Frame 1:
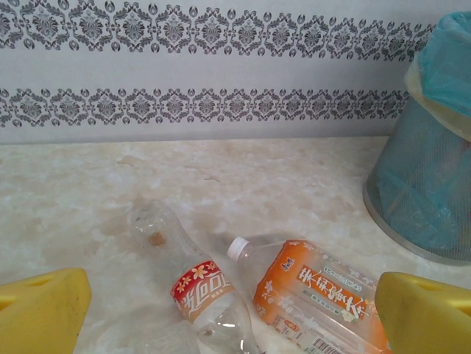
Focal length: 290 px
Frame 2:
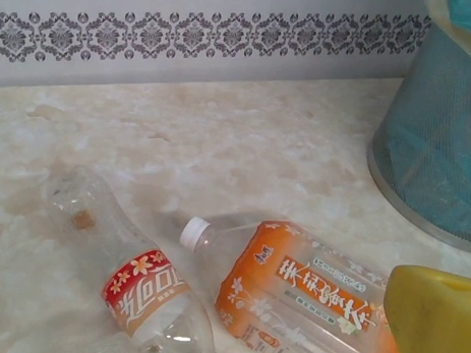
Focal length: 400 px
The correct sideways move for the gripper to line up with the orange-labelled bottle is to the right.
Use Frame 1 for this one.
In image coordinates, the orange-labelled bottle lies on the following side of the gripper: right.
